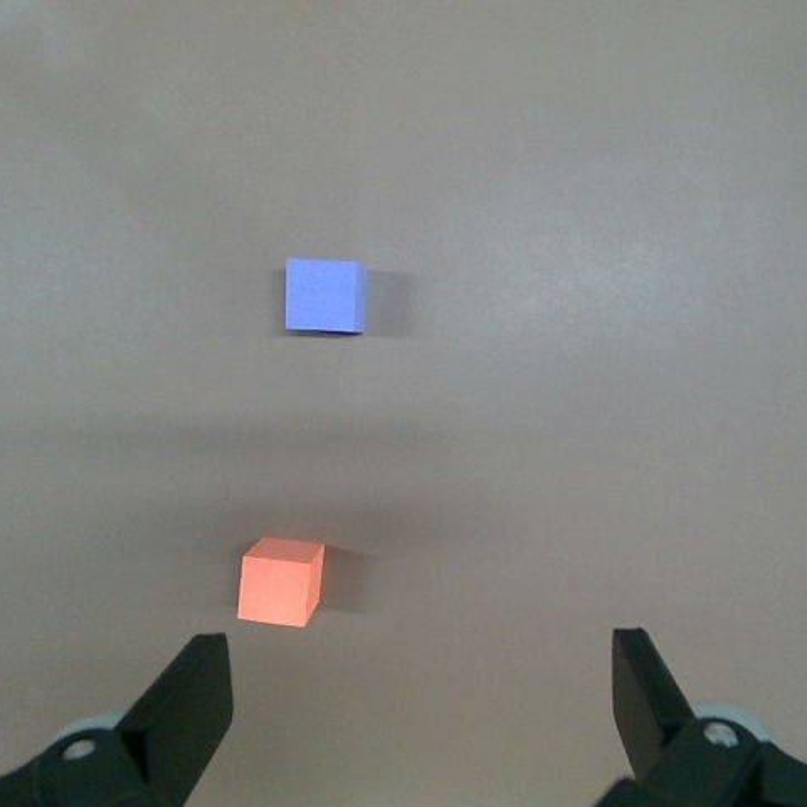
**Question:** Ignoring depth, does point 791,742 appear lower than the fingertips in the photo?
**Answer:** Yes.

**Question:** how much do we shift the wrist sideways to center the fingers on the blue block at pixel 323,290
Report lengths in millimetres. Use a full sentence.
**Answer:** The lateral offset of the blue block at pixel 323,290 from the gripper fingertips is 105 mm to the left.

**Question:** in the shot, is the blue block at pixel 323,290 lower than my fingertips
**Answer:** No.

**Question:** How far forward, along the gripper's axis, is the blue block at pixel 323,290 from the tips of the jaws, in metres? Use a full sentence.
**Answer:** The approach-axis offset between the TCP and the blue block at pixel 323,290 is 0.403 m.

